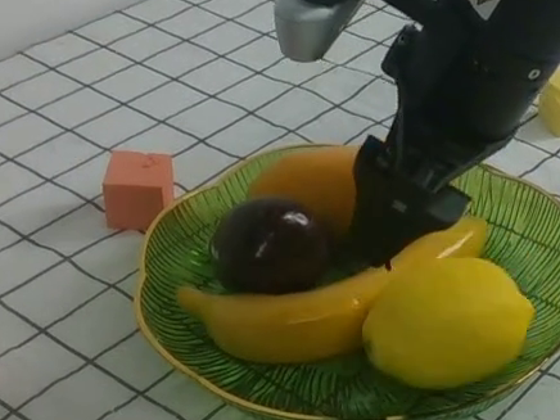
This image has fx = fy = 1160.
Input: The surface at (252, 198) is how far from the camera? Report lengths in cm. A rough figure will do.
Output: 71 cm
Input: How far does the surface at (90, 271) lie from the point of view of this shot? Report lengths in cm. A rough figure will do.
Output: 73 cm
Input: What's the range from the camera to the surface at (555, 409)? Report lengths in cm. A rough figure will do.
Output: 60 cm
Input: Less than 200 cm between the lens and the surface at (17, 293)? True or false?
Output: True
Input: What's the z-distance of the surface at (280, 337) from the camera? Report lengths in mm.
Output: 599 mm
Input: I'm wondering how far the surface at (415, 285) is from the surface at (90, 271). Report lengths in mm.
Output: 233 mm
